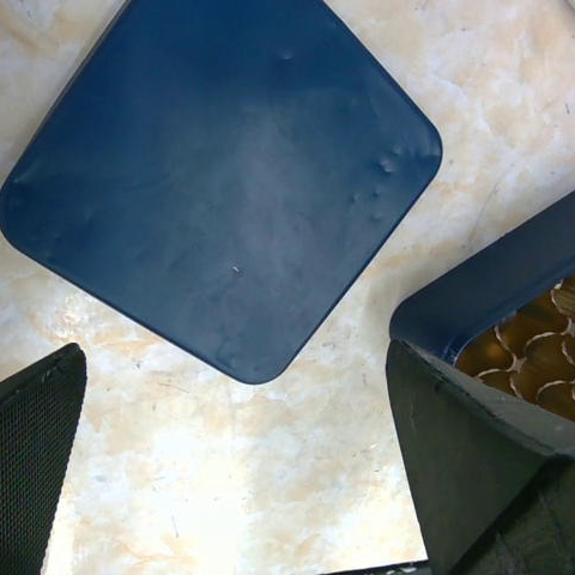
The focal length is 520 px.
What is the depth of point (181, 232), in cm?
26.9
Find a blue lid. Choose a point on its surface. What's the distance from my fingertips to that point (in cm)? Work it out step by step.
Where the fingertips would meet: pixel (236, 355), depth: about 14.9 cm
Blue lid: pixel (223, 179), depth: about 26.6 cm
Forward = object depth - fingertip depth = 26.6 - 14.9 = 11.7 cm
Right of the fingertips: about -0.7 cm
Down from the fingertips: about -7.5 cm
Total distance = sqrt(forward^2 + right^2 + down^2) = sqrt(11.7^2 + (-0.7)^2 + (-7.5)^2) = 13.9 cm
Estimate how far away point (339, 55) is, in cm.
26.2
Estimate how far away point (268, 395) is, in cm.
32.9
